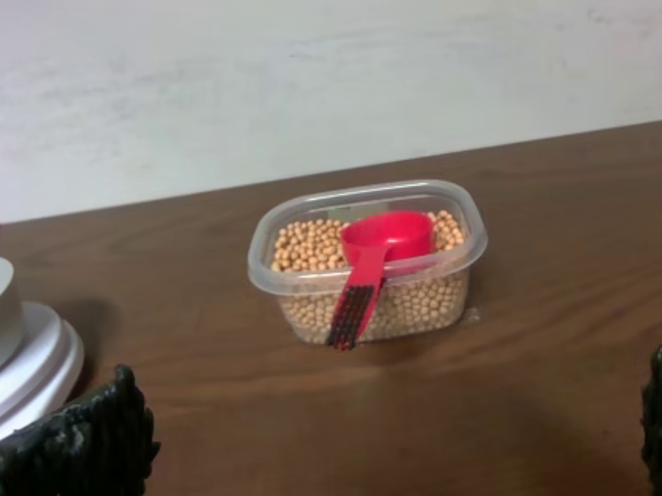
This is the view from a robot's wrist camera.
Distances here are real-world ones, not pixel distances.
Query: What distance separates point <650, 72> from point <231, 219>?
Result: Just about 52.6 cm.
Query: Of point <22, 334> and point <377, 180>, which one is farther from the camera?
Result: Point <377, 180> is further.
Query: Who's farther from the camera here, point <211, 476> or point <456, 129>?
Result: Point <456, 129> sits farther back.
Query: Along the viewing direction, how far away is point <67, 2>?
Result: Close to 52.4 cm.
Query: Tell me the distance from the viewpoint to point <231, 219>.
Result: 56.0 cm, roughly.
